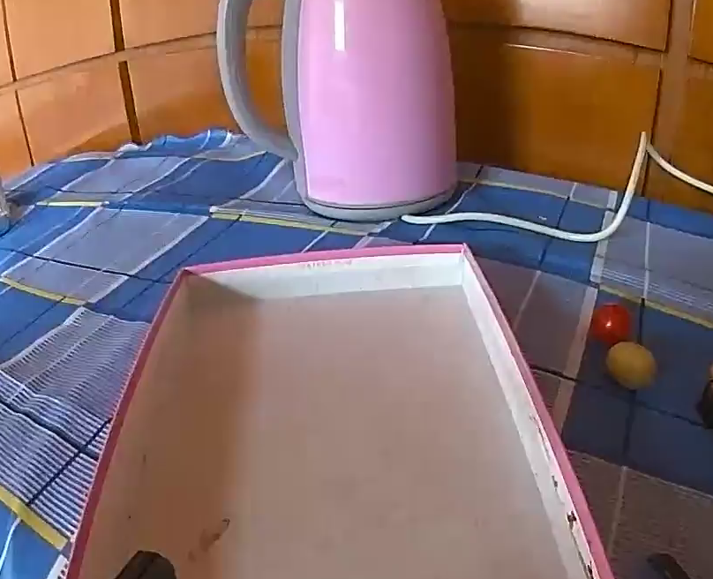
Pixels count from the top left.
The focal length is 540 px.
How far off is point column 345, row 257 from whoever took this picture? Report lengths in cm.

Roughly 33.9 cm from the viewpoint.

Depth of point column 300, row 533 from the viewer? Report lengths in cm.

Maybe 19.5 cm.

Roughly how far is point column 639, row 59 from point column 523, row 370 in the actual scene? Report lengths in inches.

Looks like 15.8 in.

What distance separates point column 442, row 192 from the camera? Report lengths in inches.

Looks like 17.8 in.

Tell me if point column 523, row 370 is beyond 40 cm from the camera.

No.

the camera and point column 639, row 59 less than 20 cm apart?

No.

